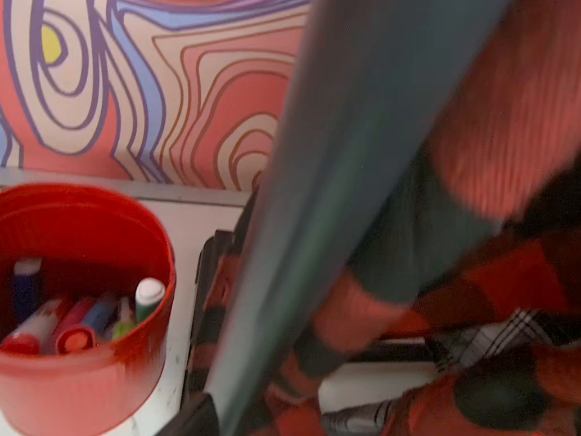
Between pixel (202, 265) and pixel (33, 425), the one that lies farther from the camera is pixel (202, 265).
In the depth comparison of pixel (148, 326) and pixel (221, 414), the closer one is pixel (221, 414).
Pixel (274, 22) has a depth from the camera of 14.2 in.
The distance of pixel (33, 425) from pixel (19, 250) is about 4.2 in.
